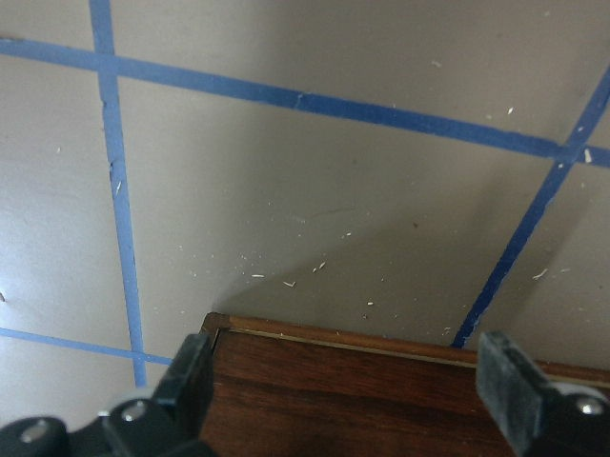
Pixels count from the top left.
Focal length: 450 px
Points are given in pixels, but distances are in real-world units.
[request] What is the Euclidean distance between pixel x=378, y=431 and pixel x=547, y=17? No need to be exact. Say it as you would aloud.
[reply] Twenty-three centimetres.
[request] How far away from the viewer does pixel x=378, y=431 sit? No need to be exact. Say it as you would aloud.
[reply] Twenty-six centimetres.
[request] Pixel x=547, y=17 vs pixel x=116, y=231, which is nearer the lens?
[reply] Pixel x=547, y=17.
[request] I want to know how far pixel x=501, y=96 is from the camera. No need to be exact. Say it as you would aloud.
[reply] Twenty-one centimetres.
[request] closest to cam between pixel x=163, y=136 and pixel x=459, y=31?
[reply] Pixel x=459, y=31.
